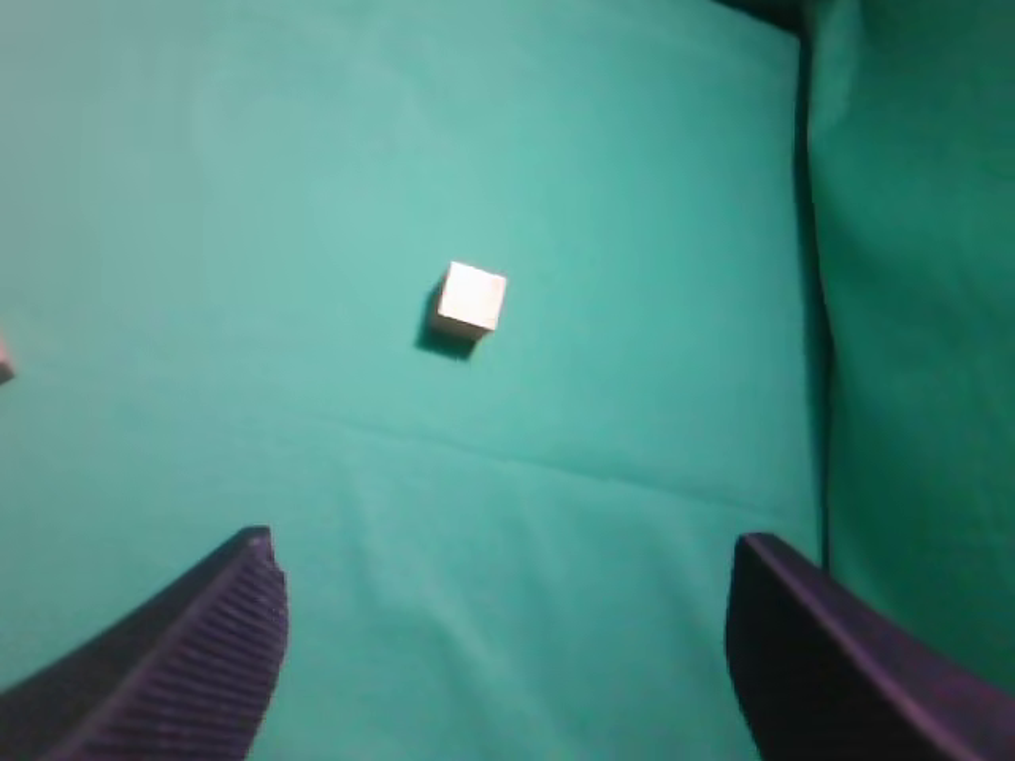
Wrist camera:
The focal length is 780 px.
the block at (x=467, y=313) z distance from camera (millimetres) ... 397
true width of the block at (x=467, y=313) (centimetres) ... 3.2
